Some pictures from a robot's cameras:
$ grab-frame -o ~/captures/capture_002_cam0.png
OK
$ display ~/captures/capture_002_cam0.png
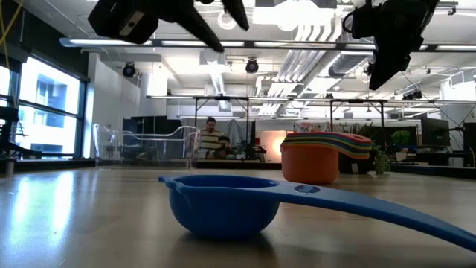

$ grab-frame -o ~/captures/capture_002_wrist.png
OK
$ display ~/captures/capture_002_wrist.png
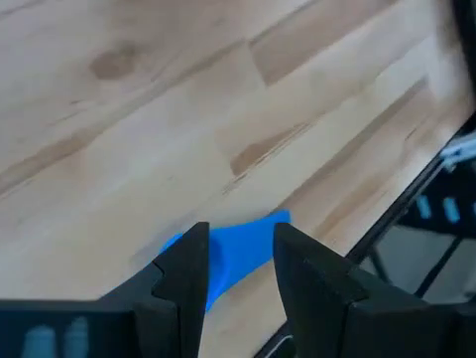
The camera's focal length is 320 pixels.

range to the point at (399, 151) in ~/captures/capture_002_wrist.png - 37.1 cm
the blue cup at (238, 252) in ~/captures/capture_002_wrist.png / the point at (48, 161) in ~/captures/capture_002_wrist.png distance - 13.8 cm
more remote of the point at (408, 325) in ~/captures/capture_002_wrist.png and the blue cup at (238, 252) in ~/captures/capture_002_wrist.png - the blue cup at (238, 252) in ~/captures/capture_002_wrist.png
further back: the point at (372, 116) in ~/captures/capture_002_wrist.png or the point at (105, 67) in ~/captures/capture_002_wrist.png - the point at (372, 116) in ~/captures/capture_002_wrist.png
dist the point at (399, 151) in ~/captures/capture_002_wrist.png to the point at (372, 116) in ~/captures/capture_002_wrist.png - 6.1 cm
